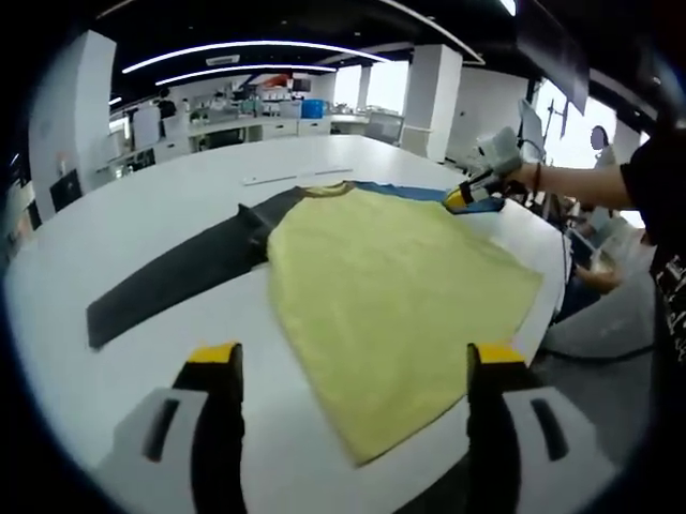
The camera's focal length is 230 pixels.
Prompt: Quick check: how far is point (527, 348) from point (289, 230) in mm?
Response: 358 mm

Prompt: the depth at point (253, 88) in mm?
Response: 4288 mm

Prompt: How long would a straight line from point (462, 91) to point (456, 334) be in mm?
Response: 5809 mm

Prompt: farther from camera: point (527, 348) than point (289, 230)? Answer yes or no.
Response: No

